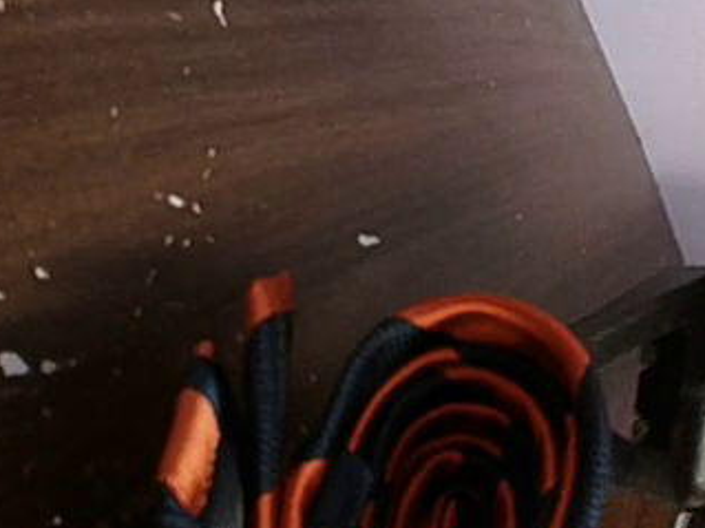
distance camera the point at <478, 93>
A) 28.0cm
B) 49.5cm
A

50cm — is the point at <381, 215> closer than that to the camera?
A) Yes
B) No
A

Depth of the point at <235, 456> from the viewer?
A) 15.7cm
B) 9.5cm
B

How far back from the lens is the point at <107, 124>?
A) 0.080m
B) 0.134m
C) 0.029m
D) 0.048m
B

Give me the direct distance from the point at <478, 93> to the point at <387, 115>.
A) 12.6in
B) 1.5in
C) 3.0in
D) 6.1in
C

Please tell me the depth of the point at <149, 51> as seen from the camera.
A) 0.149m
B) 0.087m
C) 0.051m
A

